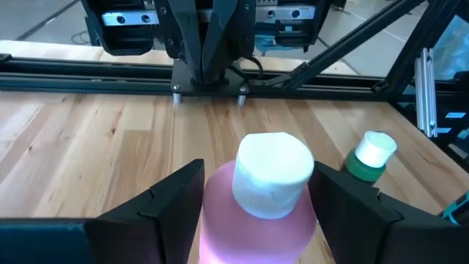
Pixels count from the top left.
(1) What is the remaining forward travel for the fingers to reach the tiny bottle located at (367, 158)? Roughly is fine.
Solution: About 0.09 metres.
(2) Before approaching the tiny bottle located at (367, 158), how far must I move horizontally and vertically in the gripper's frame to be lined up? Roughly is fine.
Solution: Right 0.11 metres; down 0.04 metres.
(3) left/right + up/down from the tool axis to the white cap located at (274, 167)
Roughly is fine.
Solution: Right 0.00 metres; up 0.02 metres.
